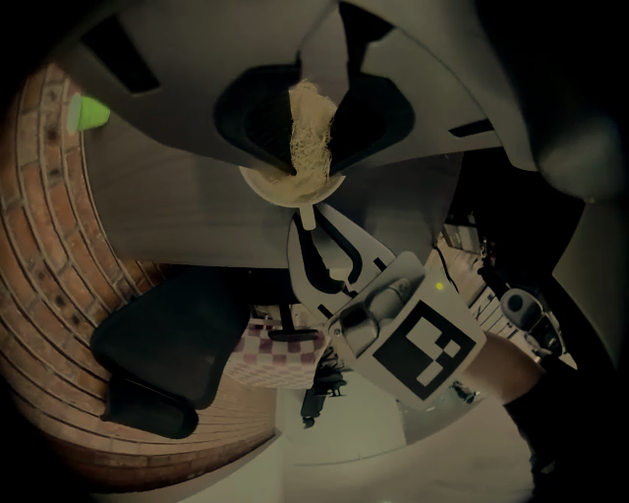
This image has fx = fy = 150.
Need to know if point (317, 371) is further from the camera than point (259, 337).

yes

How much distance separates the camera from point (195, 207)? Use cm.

20.4cm

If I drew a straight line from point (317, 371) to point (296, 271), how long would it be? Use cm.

302.0cm

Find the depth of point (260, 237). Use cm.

23.8cm

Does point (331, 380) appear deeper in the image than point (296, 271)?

yes

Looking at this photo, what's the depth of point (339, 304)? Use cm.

13.5cm

